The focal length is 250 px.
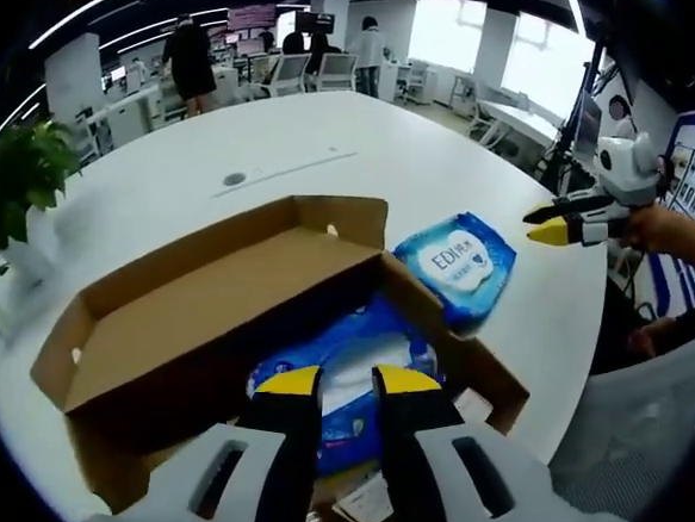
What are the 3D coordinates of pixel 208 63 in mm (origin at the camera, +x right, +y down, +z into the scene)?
(-1380, -1921, 1605)

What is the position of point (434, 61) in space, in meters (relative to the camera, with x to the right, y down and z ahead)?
(1.764, -4.051, 3.697)

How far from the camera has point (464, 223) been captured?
1.023 ft

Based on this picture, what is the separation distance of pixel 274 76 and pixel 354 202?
8.036 ft

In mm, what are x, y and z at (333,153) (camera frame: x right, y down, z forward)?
(-29, -218, 477)

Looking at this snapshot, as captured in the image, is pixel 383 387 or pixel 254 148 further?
pixel 254 148

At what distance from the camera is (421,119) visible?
0.73m

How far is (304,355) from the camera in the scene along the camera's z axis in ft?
0.51

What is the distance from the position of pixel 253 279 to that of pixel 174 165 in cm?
45.1

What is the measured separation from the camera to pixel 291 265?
199 mm

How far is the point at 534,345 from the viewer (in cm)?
23.0

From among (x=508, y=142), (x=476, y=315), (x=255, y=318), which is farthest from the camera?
(x=508, y=142)

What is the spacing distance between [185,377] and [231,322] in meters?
0.05

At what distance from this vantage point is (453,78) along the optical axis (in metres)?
3.56

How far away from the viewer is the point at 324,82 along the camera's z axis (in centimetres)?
238.1

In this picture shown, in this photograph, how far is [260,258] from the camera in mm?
233

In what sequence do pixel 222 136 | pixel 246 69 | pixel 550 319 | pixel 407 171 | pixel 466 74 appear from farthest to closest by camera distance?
pixel 466 74, pixel 246 69, pixel 222 136, pixel 407 171, pixel 550 319

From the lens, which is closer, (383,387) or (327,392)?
(383,387)

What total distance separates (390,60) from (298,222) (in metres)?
4.43

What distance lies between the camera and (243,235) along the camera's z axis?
0.877ft

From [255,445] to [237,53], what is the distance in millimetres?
3551

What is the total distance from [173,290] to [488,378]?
28.1cm

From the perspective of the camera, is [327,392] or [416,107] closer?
[327,392]
